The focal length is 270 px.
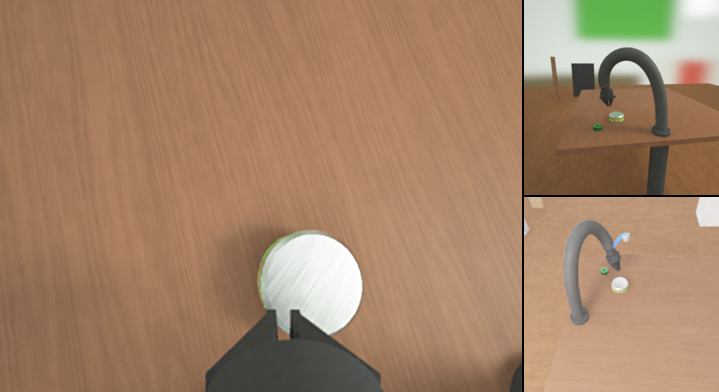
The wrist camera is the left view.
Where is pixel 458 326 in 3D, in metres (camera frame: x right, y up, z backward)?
(0.187, -0.122, -0.258)

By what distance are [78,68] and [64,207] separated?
0.137 metres

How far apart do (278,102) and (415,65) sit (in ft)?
0.550

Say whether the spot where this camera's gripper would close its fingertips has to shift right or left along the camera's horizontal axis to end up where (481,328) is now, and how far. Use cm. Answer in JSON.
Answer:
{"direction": "right", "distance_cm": 19.7}

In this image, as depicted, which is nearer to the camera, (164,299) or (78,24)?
(164,299)

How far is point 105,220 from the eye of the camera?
0.794 feet

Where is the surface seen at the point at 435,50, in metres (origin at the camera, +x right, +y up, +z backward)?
(0.204, 0.169, -0.319)

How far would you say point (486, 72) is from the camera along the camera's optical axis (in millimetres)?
321

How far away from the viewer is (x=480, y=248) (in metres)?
0.276

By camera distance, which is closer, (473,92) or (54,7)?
(54,7)

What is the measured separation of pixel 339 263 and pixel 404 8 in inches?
12.40

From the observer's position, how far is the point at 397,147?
0.288 meters

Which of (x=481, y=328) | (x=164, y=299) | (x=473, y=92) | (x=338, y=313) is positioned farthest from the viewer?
(x=473, y=92)

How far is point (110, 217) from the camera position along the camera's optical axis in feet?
0.797

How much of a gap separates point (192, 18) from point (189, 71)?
0.063 meters

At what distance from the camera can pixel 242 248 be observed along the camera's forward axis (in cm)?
25.0

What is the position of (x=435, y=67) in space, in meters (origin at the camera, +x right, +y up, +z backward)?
(0.199, 0.147, -0.314)

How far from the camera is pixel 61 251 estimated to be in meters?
0.233

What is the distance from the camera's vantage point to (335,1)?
0.317 m

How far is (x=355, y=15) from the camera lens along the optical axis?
12.45 inches

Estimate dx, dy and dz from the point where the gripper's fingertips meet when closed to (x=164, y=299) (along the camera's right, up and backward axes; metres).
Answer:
(-0.095, -0.015, -0.076)

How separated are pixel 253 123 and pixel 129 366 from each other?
0.239m

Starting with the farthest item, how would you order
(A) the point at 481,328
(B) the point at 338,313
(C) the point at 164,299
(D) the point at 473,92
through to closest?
(D) the point at 473,92
(A) the point at 481,328
(C) the point at 164,299
(B) the point at 338,313

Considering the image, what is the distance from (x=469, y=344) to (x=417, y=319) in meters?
0.054

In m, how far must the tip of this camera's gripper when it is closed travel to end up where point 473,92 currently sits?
0.337
